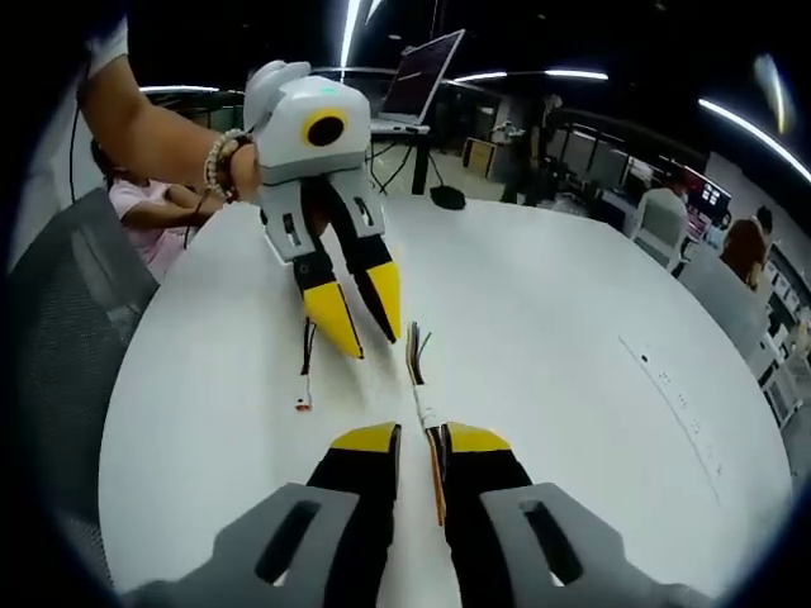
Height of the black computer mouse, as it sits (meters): 0.03
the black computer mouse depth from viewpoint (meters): 0.50
